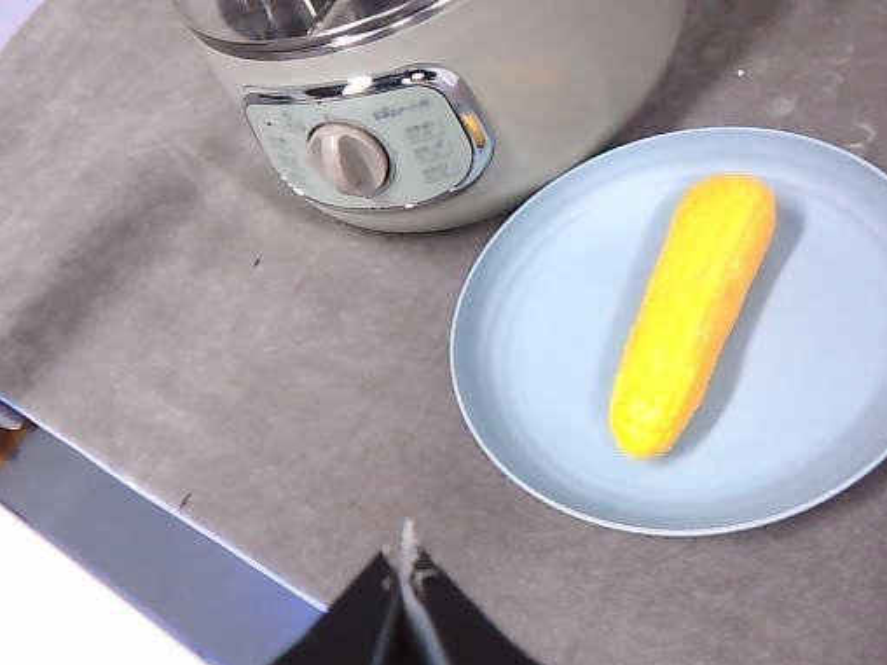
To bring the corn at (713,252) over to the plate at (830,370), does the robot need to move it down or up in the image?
down

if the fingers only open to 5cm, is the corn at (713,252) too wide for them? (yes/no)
no

